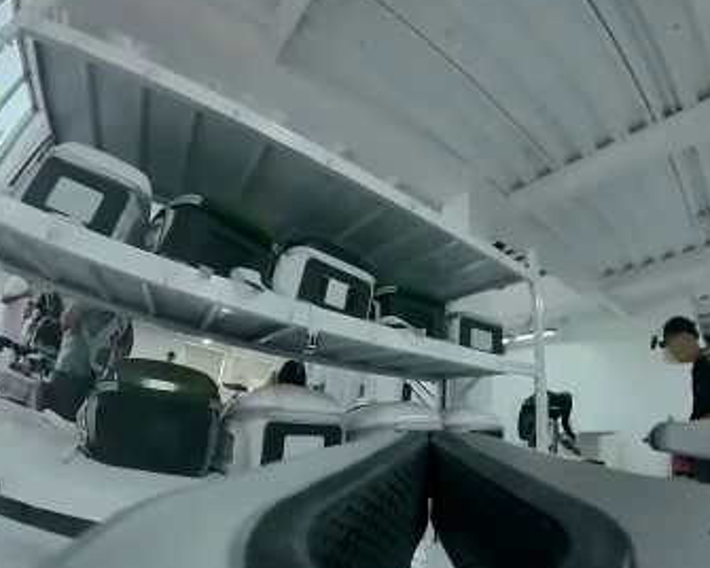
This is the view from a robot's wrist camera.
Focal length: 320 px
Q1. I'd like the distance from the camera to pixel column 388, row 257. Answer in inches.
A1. Roughly 53.0 in.

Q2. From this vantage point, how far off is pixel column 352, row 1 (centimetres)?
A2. About 123.5 cm.

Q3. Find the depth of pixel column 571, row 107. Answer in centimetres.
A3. About 142.4 cm from the camera.

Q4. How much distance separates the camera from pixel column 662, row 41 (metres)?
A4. The camera is 0.865 m from pixel column 662, row 41.

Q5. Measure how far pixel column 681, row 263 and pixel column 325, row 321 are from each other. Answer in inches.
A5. approx 150.9 in

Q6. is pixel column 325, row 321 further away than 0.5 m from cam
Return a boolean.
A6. True

